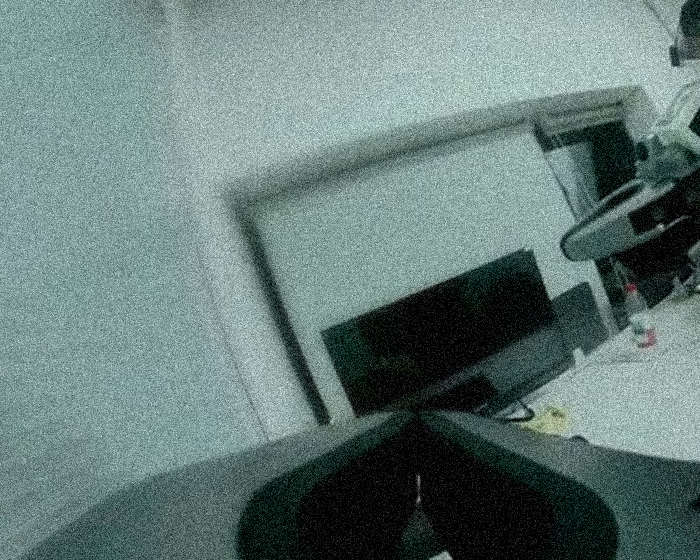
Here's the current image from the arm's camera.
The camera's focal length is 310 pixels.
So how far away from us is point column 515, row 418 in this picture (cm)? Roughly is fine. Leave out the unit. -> 76
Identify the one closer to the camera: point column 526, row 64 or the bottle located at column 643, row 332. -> bottle located at column 643, row 332
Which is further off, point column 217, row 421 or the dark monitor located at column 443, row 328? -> dark monitor located at column 443, row 328
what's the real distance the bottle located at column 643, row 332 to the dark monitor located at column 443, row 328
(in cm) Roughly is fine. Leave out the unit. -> 62
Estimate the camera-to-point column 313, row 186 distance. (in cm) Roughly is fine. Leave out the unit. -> 113
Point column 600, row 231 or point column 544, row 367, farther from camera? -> point column 544, row 367
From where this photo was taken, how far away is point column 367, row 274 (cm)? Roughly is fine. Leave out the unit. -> 109
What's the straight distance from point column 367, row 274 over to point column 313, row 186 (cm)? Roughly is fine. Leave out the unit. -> 38
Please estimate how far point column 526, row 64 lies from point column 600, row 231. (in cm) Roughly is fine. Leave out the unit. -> 143
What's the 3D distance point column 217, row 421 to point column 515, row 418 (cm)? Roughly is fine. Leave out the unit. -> 75
